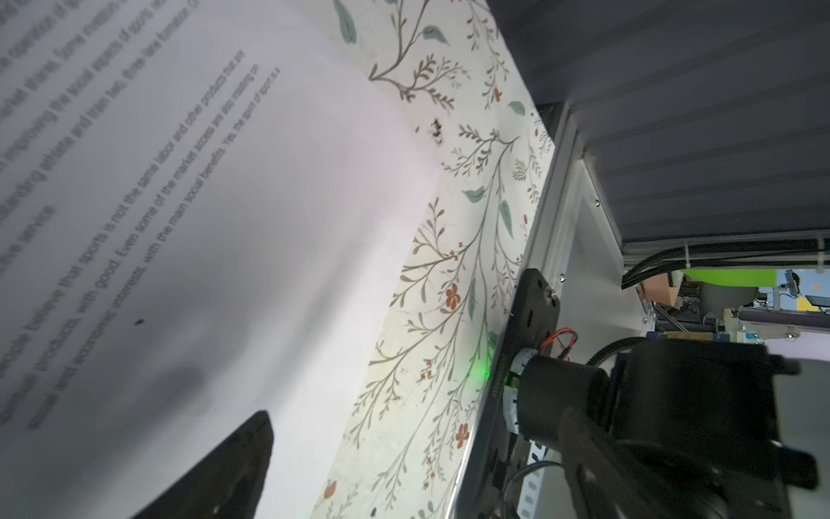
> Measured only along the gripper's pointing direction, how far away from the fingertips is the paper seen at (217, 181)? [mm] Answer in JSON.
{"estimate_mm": 55}
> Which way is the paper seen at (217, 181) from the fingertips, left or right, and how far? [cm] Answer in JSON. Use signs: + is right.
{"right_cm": -7.7}
